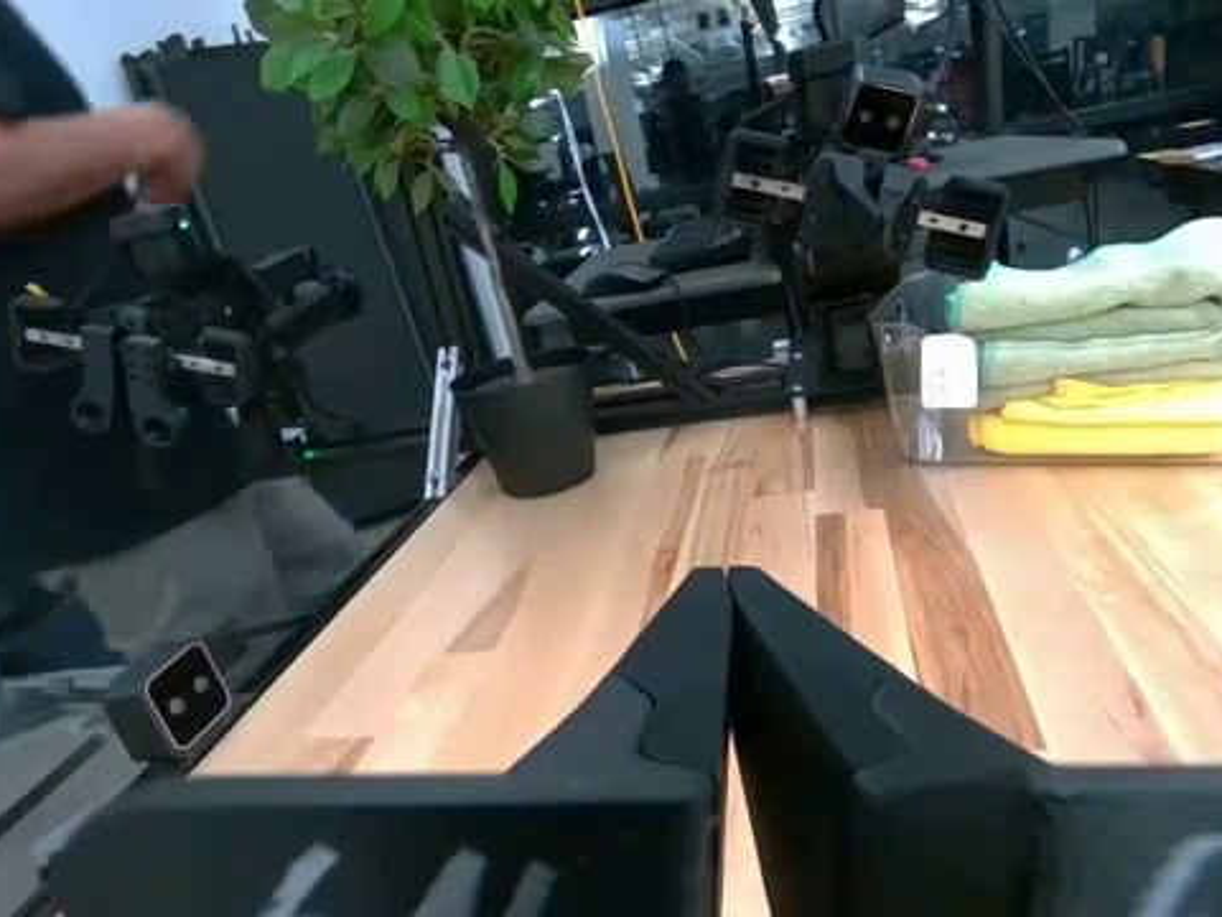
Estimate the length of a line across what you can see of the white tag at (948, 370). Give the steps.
Actual size ≈ 4.8 cm
Opposite edges: (948, 334), (948, 406)
Apparent size = 406 - 334 = 72 px
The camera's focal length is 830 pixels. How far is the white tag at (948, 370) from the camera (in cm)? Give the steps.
Depth = focal length · actual size / apparent size = 830 · 4.8 / 72 = 55.3 cm
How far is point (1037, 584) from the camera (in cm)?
43.7
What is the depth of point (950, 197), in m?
0.562
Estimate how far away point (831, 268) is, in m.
0.699
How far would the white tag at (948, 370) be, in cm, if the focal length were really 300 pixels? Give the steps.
Depth = focal length · actual size / apparent size = 300 · 4.8 / 72 = 20.0 cm
